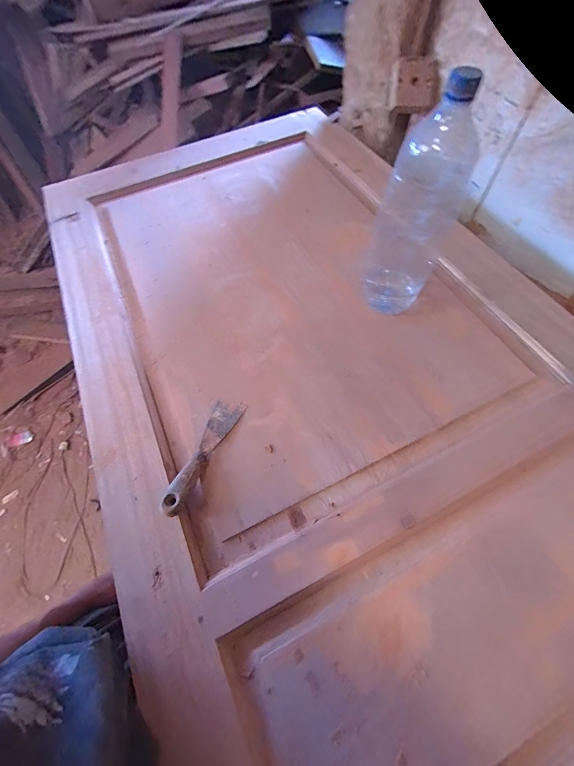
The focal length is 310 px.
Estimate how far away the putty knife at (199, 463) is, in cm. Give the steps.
Edge pixels: (232, 405), (162, 511)
Actual span parallel to the image plane ~ 18.2 cm
Span in pixels = sqrt((232 - 162)**2 + (511 - 405)**2) = 127 px
Distance = focal length * actual span / span in pixels = 310 * 18.2 / 127 = 44.4 cm
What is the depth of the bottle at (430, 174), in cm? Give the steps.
Edge pixels: (466, 65), (384, 314)
Actual span parallel to the image plane ~ 36.9 cm
Span in pixels = sqrt((466 - 384)**2 + (314 - 65)**2) = 262 px
Distance = focal length * actual span / span in pixels = 310 * 36.9 / 262 = 43.7 cm
